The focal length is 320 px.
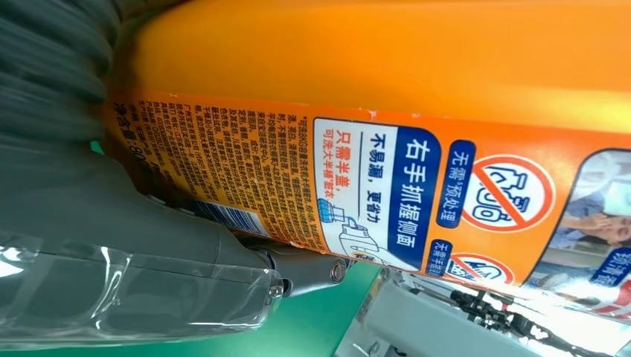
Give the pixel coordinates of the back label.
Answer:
(356,194)

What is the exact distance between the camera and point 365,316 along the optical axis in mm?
1343
